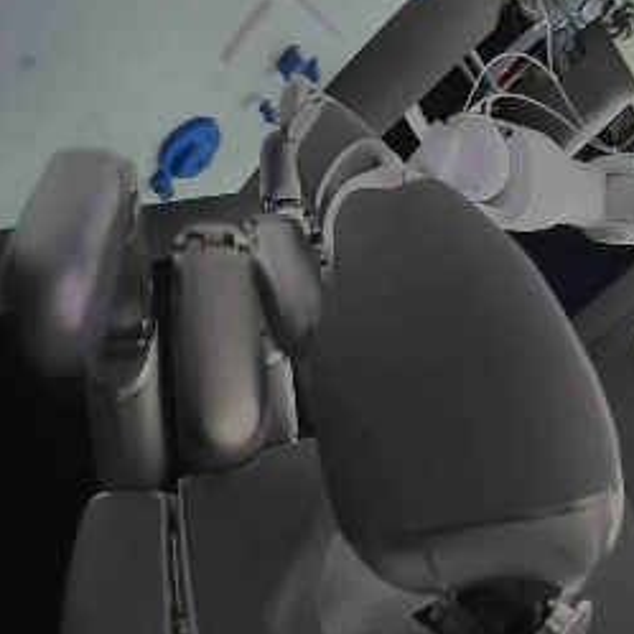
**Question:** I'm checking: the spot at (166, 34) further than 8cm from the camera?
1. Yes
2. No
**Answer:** 1

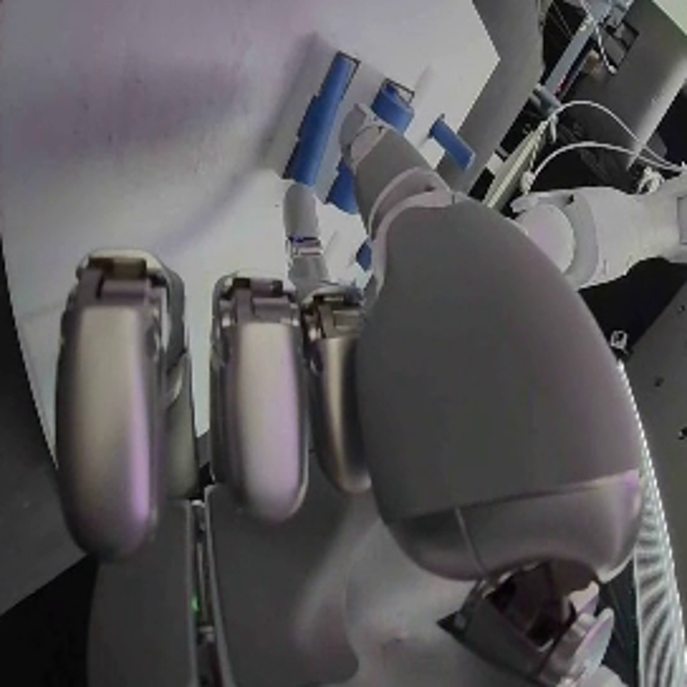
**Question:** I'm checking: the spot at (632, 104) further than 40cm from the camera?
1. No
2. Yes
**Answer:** 2

